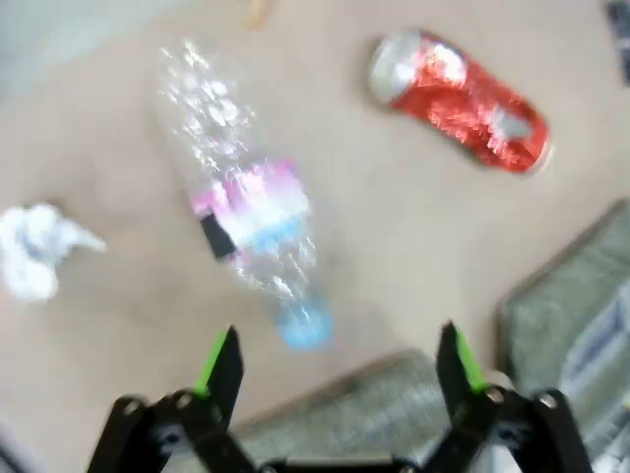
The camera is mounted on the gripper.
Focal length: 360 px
For the surface at 561,292 versus the purple-labelled bottle @ 246,207, closer to the camera is the purple-labelled bottle @ 246,207.
The range offset of the surface at 302,420 beyond the surface at 175,216 is 3.5 cm.
Between the purple-labelled bottle @ 246,207 and the surface at 439,161, the distance is 14.8 cm.
The camera sees the surface at 173,287 at a depth of 20.8 cm.
Looking through the camera, the surface at 563,357 is about 21.0 cm away.
